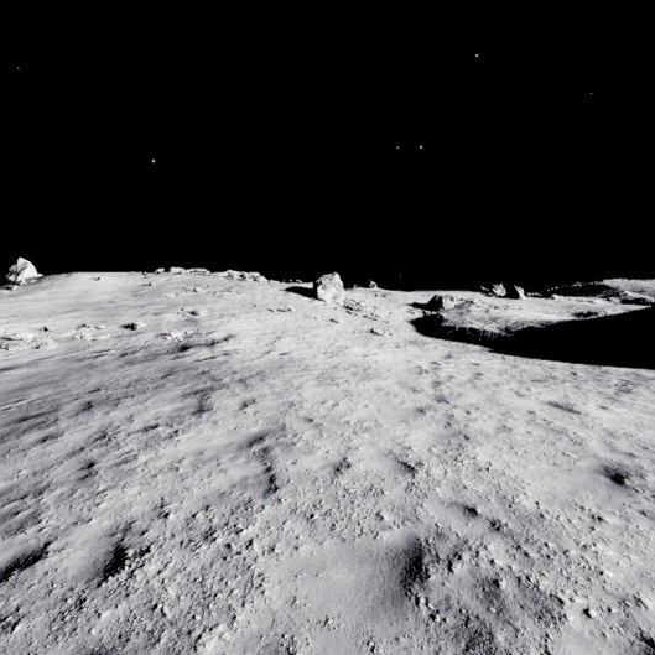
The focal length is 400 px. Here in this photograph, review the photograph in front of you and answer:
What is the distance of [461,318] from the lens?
1376 inches

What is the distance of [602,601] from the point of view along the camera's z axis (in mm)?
3367

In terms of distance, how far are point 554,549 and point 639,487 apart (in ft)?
8.56

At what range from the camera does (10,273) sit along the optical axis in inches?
1894

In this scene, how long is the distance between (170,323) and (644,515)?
82.9 ft

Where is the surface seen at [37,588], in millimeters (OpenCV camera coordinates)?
(-2853, 2578, 3660)

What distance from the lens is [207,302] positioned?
34.8 metres

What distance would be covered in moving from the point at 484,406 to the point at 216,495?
7.40 metres

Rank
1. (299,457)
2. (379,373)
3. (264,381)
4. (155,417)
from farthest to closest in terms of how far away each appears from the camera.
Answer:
1. (379,373)
2. (264,381)
3. (155,417)
4. (299,457)

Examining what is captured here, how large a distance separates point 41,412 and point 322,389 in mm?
7090

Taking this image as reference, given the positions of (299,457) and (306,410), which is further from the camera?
(306,410)

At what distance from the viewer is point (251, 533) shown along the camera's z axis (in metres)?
4.49

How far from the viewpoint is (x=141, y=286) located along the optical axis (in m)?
42.6

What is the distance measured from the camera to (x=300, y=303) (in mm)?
38200

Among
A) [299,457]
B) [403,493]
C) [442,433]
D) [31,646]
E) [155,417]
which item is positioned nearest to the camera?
[31,646]

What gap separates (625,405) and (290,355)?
11.9 m

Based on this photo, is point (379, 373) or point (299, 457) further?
point (379, 373)

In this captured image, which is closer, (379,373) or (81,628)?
(81,628)

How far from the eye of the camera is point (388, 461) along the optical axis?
6364mm

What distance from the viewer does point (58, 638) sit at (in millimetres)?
3104

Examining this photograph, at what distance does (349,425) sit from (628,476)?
182 inches

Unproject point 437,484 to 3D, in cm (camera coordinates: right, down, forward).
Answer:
(157, 227, 559)

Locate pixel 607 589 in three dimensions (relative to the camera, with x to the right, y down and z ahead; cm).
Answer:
(251, 237, 350)
